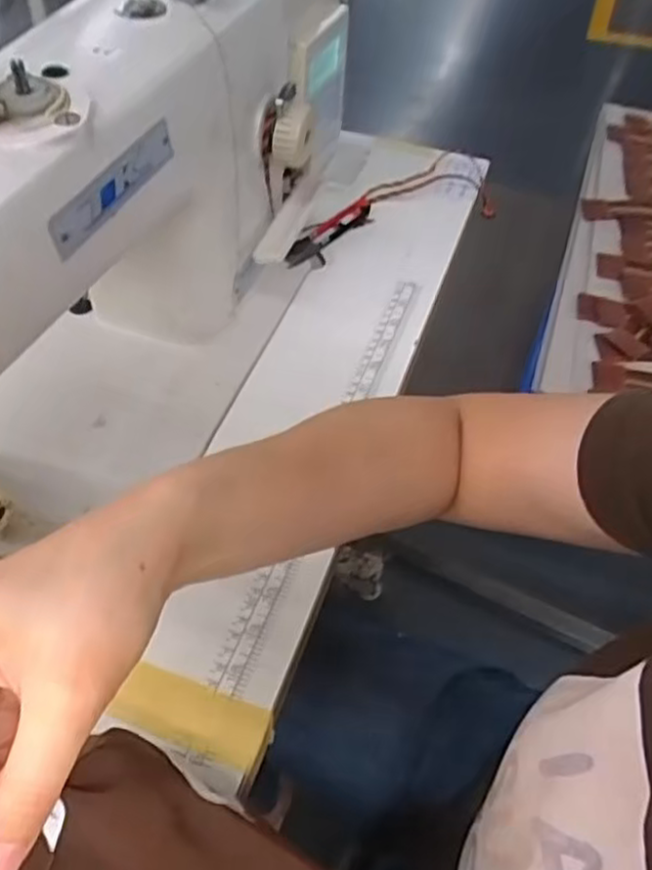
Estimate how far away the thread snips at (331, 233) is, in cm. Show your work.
Endpoints: (291, 267), (366, 196)
True span ≈ 9.0 cm
Span in the image = √((366 − 291)² + (267 − 196)²) = 103 px
Focal length ≈ 700 px
Distance from the camera = focal length × true span / span in the image = 700 × 9.0 / 103 = 61.2 cm
